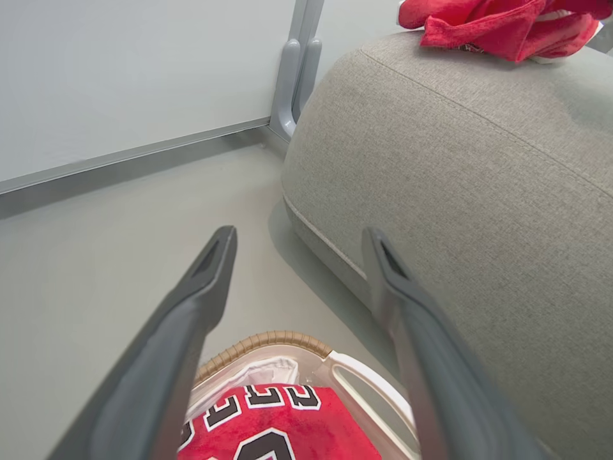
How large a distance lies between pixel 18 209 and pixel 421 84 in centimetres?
56.8

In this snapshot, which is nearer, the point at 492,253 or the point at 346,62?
the point at 492,253

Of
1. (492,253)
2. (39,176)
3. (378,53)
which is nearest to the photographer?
(492,253)

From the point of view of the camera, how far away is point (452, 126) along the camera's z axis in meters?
0.27

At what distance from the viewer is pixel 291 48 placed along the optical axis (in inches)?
22.07

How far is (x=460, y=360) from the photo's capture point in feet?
0.21

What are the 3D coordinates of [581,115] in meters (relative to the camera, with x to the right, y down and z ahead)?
(0.239, -0.099, 0.267)

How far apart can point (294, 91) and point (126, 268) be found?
47.0 cm

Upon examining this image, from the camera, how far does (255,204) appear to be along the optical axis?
1.890 ft

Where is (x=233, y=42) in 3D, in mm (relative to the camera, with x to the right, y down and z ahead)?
(-117, -305, 482)

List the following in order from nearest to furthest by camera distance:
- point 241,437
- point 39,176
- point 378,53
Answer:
point 241,437
point 378,53
point 39,176

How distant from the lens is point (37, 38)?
0.30m

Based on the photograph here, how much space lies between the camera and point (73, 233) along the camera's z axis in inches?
16.98

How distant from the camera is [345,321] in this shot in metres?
0.46

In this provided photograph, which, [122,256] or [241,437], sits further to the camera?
[122,256]

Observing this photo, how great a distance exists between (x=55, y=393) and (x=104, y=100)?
1.189 feet

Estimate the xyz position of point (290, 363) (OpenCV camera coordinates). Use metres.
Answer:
(-0.013, 0.118, 0.278)

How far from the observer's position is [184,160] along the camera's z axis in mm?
604

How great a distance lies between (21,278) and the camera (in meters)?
0.37

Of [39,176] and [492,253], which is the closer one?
[492,253]

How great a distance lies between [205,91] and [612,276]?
552 millimetres

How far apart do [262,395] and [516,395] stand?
0.24m

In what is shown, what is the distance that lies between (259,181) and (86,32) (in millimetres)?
358
